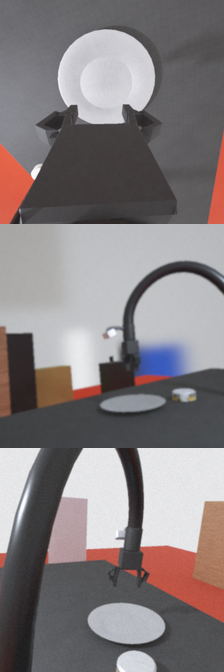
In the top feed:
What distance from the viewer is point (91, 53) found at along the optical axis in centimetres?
20.7

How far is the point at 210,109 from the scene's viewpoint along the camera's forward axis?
317mm

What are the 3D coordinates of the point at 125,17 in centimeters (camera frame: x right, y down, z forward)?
(2.6, -20.1, 18.7)

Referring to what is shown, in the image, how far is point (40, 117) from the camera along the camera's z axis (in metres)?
0.29

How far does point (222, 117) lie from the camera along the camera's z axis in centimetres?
33.5

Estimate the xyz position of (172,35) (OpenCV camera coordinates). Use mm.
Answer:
(133, -173, 212)

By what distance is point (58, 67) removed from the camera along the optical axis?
0.23 m

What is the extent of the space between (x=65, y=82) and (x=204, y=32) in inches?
13.19

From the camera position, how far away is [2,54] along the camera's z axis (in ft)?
0.66

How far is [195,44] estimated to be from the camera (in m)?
0.23

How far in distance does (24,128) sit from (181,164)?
1.908 ft

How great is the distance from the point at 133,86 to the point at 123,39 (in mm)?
113

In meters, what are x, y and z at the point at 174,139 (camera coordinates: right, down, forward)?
(0.207, 0.085, 0.369)

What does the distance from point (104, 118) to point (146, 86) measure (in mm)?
142

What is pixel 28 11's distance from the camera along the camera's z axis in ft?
0.54

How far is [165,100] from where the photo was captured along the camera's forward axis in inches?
11.50

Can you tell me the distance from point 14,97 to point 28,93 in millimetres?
44
